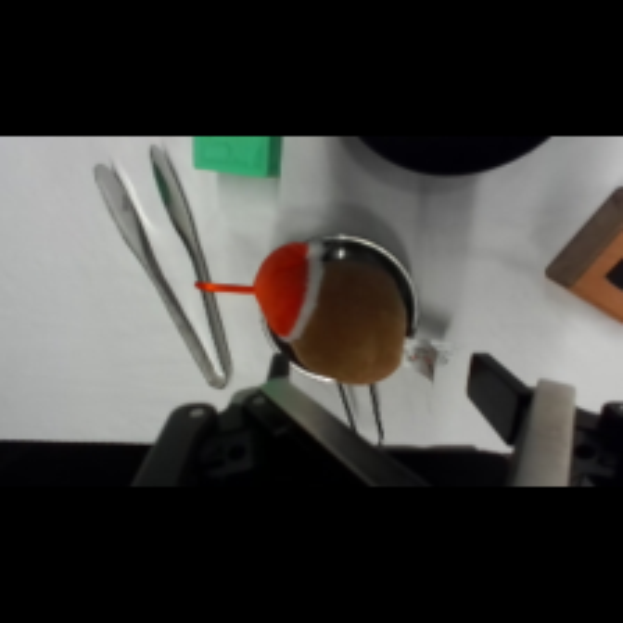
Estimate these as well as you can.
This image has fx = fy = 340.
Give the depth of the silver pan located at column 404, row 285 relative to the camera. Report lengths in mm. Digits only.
282
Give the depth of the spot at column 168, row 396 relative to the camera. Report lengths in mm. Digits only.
386
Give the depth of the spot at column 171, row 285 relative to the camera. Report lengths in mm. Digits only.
338
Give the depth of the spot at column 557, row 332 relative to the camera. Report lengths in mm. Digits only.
321
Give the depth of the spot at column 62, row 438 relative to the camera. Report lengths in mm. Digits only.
422
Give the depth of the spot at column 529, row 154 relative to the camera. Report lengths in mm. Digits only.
272
